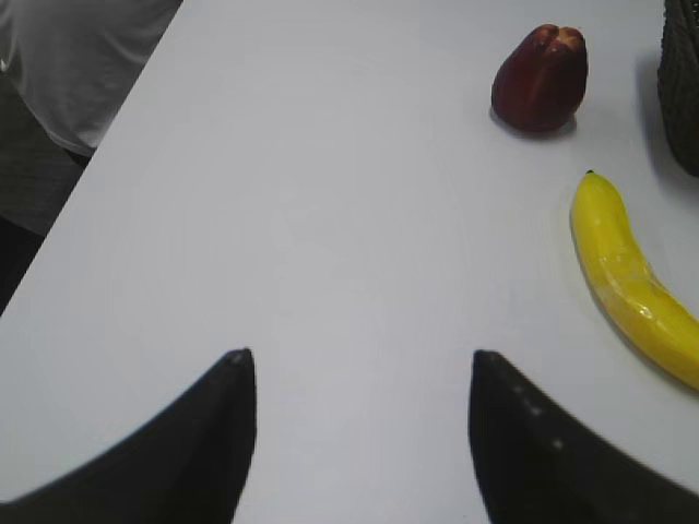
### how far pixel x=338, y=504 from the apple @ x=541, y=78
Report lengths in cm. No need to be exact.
31 centimetres.

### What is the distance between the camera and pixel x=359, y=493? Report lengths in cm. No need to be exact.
26 centimetres.

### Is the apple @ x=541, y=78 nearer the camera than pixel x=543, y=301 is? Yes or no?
No.

